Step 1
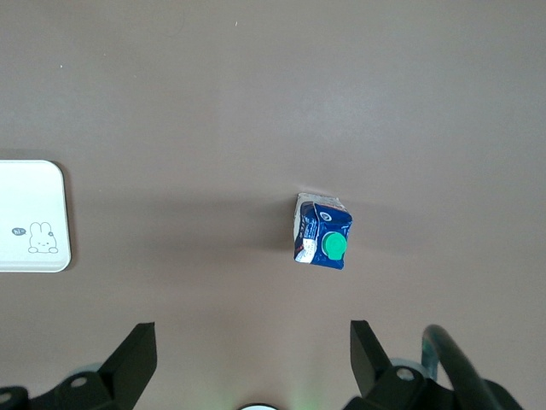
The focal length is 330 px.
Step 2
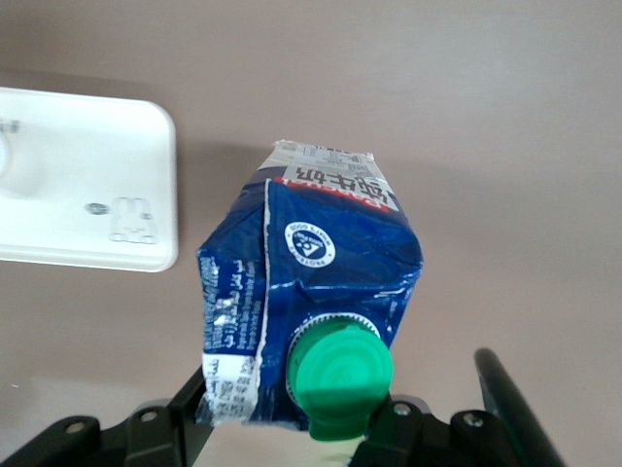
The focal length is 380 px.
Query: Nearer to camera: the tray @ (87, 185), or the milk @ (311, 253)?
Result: milk
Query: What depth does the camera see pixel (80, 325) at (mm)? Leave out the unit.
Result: 546
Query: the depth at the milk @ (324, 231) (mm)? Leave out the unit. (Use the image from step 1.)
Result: 431
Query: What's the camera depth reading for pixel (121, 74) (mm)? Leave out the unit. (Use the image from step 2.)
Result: 433
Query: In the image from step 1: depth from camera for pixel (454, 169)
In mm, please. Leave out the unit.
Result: 604
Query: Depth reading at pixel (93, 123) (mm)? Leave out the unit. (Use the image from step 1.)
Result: 608
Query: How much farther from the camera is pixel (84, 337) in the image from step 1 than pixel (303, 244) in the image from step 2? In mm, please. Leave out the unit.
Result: 550
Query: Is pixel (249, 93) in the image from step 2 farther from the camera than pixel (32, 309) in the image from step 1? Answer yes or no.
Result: No.
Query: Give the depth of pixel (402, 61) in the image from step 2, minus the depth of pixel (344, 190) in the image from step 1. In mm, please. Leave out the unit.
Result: -187
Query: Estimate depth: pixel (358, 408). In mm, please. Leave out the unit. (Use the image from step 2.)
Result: 116
